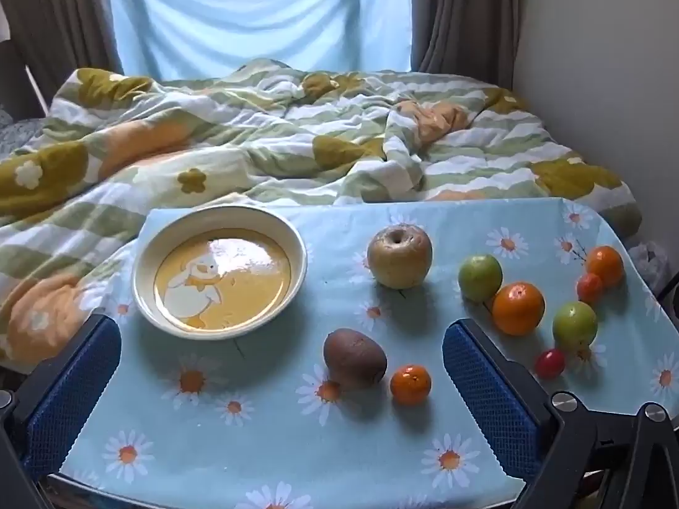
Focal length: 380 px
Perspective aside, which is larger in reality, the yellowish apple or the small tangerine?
the yellowish apple
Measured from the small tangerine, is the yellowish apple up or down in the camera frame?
up
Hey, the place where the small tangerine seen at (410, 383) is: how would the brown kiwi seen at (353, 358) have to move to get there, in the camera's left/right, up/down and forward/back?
right by 5.1 cm, then down by 2.2 cm, then back by 2.1 cm
